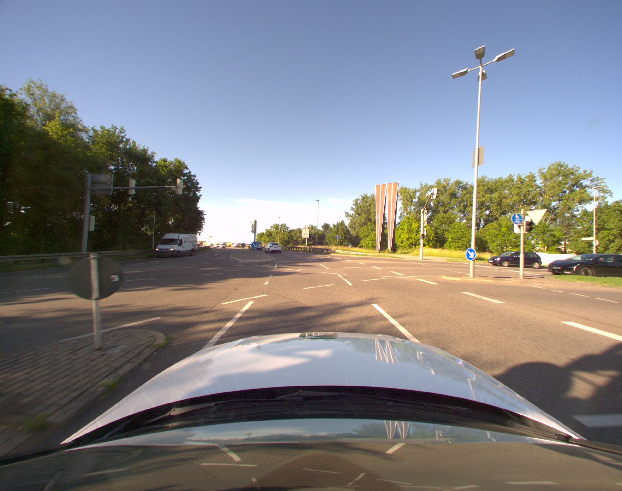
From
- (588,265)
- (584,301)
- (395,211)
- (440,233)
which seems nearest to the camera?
(584,301)

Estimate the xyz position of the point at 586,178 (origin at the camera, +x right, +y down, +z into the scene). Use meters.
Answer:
(71.75, -17.23, 61.62)

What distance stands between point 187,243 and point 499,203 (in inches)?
3697

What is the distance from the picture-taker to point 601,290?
857 centimetres

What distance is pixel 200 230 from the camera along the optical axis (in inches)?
1869

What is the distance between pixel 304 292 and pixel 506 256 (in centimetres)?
2216

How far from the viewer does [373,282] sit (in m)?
9.73

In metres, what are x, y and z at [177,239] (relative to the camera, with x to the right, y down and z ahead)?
(-15.37, -0.51, 26.04)

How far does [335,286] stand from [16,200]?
21.1 meters

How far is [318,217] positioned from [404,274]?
2659 centimetres

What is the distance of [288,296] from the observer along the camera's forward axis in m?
7.06

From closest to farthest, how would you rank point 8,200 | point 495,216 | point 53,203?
1. point 8,200
2. point 53,203
3. point 495,216

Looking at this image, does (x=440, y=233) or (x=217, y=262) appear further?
(x=440, y=233)

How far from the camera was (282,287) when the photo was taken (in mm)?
8536

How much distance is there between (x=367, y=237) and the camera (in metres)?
78.3

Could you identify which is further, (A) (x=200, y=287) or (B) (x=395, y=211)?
(B) (x=395, y=211)

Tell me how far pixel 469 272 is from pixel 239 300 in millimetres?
13793

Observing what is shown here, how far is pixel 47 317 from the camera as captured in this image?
4.68m

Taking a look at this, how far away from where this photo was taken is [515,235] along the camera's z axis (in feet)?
172

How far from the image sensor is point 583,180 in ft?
205

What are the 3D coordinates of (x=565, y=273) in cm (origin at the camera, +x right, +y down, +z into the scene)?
(1520, 175, 1412)

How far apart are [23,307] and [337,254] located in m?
26.0
